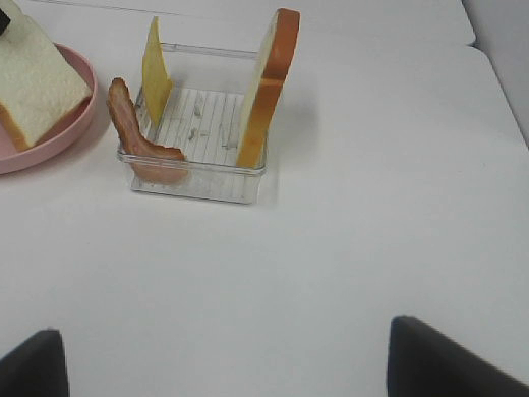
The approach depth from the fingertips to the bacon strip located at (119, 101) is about 0.346 m.
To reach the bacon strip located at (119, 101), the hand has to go left.
